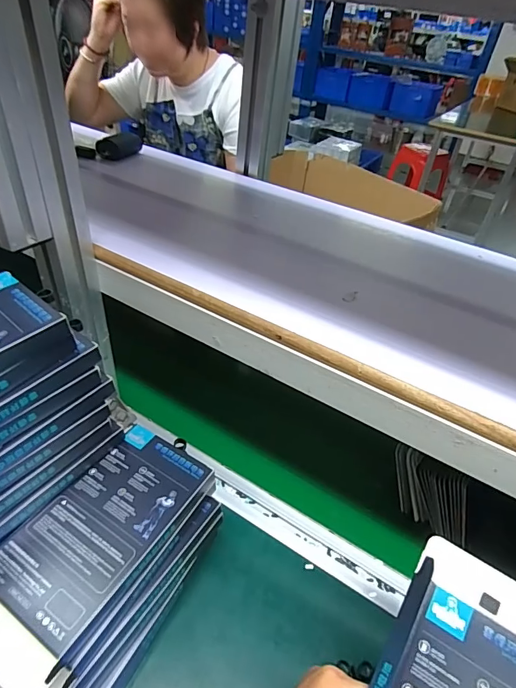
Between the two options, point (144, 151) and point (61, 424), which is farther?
point (144, 151)

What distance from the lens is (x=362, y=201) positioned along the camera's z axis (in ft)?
6.251

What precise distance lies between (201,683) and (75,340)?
297 millimetres

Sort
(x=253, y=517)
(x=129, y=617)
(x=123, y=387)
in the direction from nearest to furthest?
(x=129, y=617), (x=253, y=517), (x=123, y=387)

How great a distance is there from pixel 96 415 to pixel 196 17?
38.44 inches

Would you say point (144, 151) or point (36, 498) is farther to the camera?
point (144, 151)

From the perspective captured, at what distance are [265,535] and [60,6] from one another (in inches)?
79.27

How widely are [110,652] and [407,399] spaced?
0.289m

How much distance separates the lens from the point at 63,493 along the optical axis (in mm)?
351

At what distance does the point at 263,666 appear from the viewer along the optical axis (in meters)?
0.356

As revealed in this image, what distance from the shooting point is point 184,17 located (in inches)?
35.39

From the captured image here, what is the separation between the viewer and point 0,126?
0.311 m

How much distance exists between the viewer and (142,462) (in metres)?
0.380

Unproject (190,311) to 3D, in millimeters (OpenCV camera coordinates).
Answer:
(-63, -31, 395)

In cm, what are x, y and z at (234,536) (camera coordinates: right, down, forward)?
(-2.5, 20.3, 44.2)

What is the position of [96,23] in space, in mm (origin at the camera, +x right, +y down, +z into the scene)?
(-374, -744, 978)

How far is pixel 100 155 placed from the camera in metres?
0.627

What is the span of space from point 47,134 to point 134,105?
953mm

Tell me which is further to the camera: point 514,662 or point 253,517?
point 253,517

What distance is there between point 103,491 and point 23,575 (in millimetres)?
78

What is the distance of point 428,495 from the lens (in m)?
0.434

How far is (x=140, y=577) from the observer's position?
0.323 metres

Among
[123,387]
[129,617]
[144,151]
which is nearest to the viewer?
[129,617]
